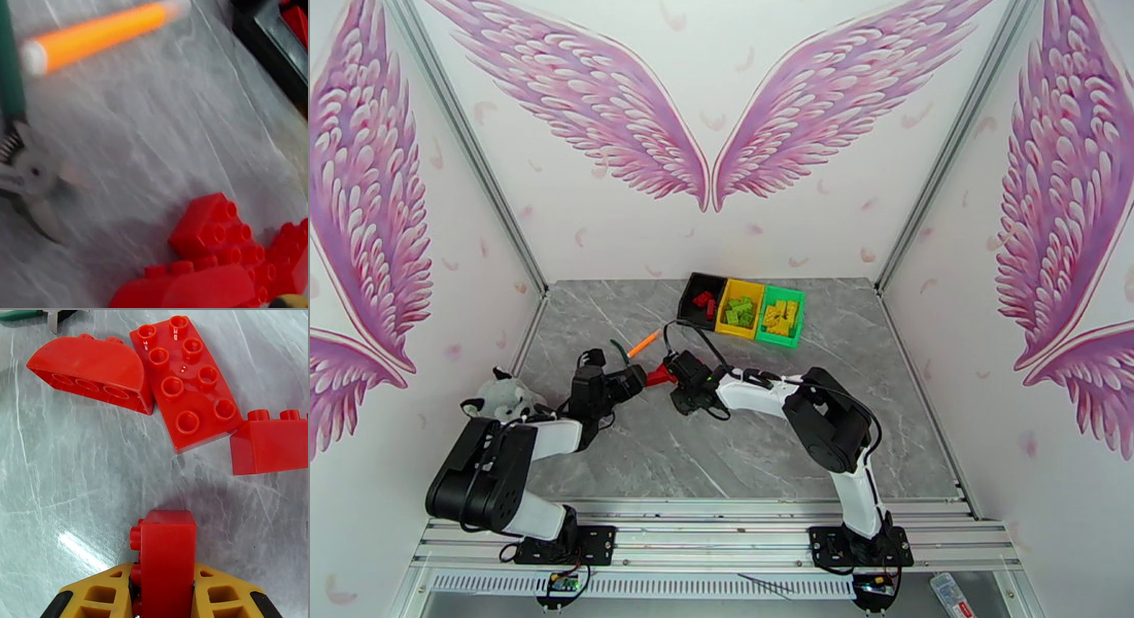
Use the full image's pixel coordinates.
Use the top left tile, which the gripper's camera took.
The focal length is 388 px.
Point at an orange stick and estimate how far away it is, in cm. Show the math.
Pixel: (100, 37)
Opposite edges: (100, 17), (111, 48)
Span in pixels = √((111 − 100)² + (48 − 17)²) = 33 px
Actual span ≈ 1.6 cm
Depth = focal length × actual span / span in pixels = 388 × 1.6 / 33 = 18.8 cm
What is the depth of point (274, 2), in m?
0.245
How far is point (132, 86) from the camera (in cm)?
19.7
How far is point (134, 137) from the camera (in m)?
0.186
